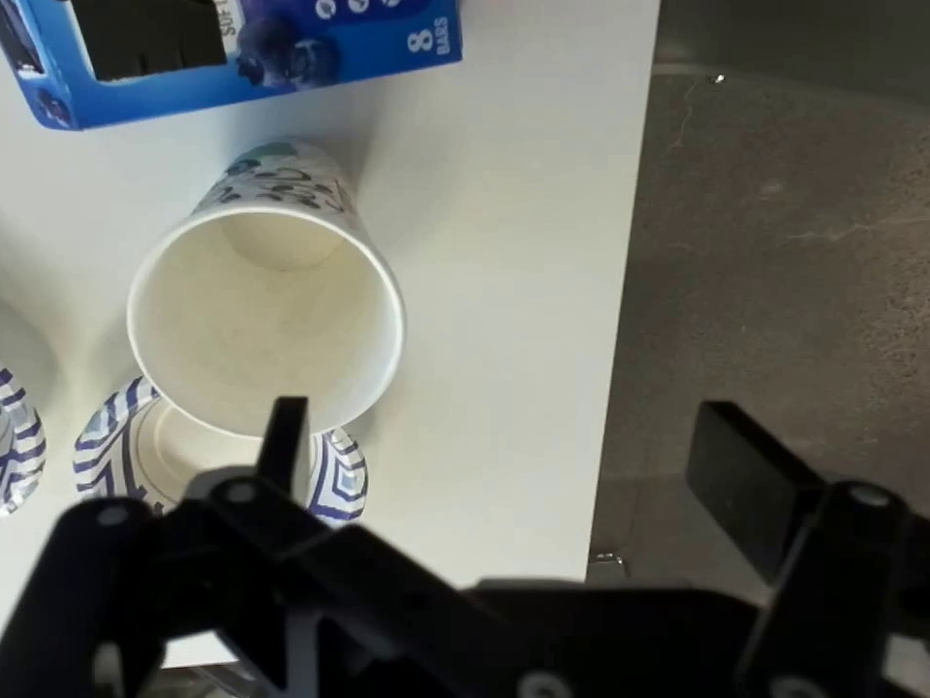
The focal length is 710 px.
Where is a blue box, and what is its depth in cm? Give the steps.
Pixel: (283, 47)
Edges: (10, 64), (442, 64)
Size in pixels = 442 - 10 = 432 px
Actual size ≈ 15.6 cm
Distance = focal length × actual size / size in pixels = 710 × 15.6 / 432 = 25.6 cm
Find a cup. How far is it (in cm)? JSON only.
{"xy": [265, 308], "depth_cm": 32.1}
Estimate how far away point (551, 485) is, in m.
0.432
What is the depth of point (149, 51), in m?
0.247
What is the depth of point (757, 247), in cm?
121.8
